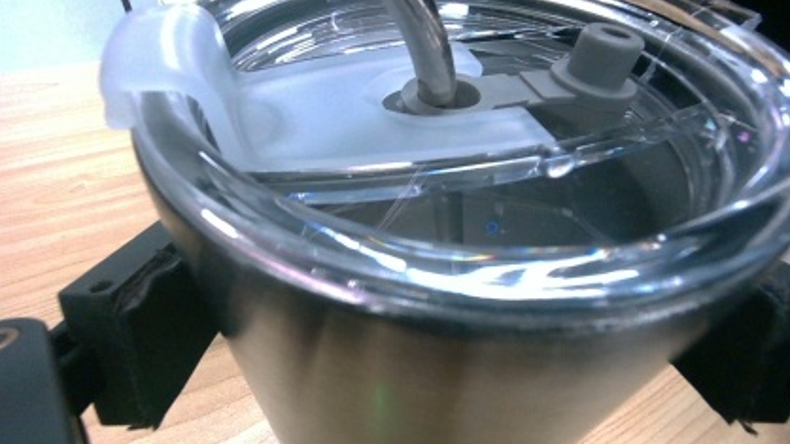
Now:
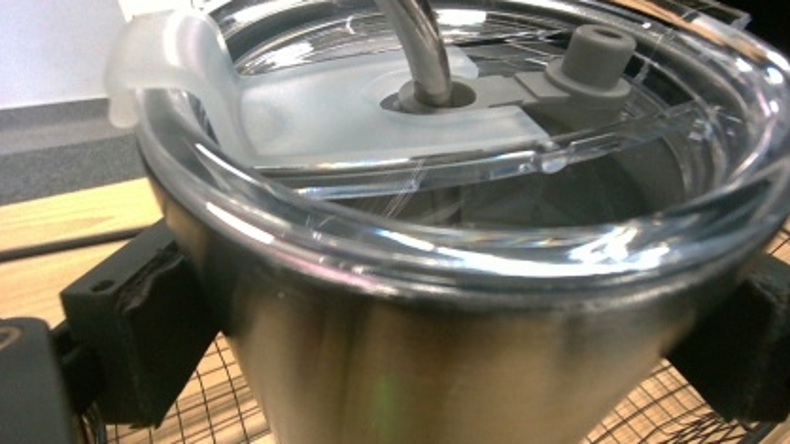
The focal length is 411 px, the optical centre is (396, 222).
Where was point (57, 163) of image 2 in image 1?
hidden
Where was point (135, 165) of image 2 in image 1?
hidden
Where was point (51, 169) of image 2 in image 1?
hidden
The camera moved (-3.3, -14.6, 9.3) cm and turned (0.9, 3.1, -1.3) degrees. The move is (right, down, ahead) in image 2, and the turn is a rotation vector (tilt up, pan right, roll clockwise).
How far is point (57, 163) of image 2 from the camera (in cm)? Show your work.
In image 1: hidden, so can't triangulate
Depth by eye ≈ 125.0 cm
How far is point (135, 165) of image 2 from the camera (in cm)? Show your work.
In image 1: hidden, so can't triangulate
Depth by eye ≈ 127.9 cm
